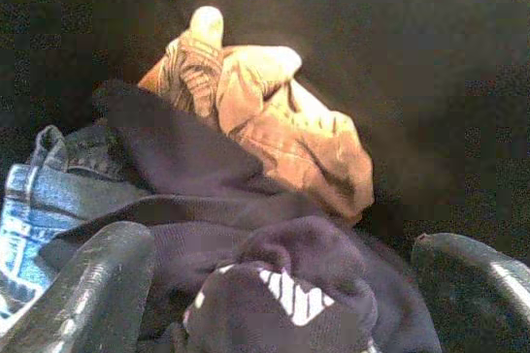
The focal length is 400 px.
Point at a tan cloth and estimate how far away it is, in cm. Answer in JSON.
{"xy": [242, 88], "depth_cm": 27.2}
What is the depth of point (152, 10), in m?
0.262
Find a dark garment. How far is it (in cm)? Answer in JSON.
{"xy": [218, 214], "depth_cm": 24.1}
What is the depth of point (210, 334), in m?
0.138
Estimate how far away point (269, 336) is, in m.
0.121
